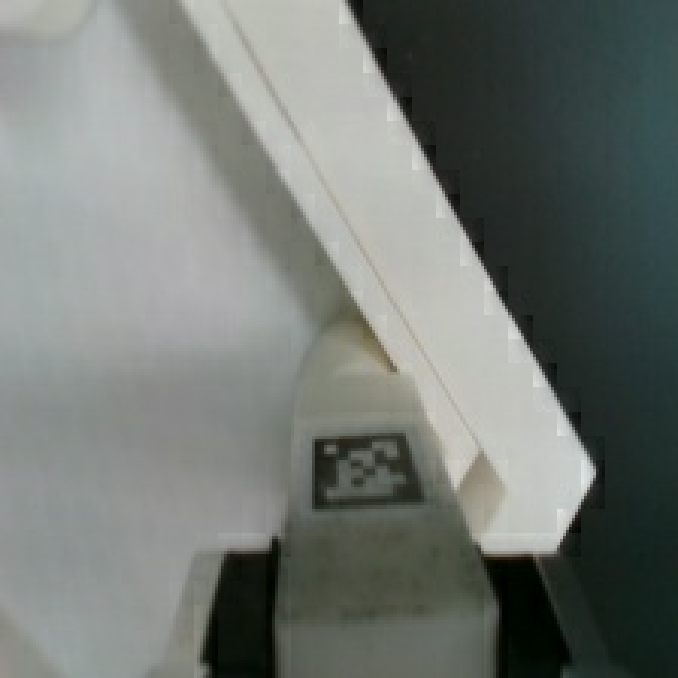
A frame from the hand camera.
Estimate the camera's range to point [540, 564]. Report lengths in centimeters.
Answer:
About 7.8 centimeters.
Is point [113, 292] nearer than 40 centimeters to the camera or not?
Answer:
Yep.
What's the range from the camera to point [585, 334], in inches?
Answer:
About 6.5 inches.
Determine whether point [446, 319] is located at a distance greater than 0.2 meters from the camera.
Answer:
Nope.
